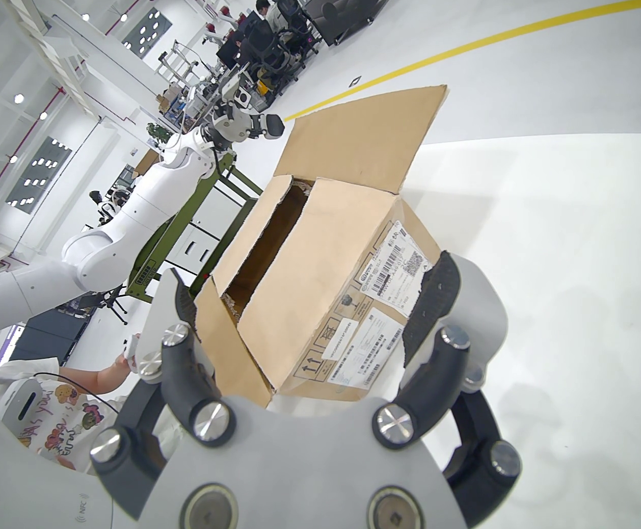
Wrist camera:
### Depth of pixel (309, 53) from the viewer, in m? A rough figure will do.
3.86 m

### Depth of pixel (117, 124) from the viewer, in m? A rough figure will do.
4.83 m

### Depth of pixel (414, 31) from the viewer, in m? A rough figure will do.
2.08 m

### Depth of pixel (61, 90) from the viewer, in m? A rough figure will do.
4.44 m

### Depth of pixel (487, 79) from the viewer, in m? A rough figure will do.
1.26 m

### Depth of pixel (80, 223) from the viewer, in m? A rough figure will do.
4.40 m

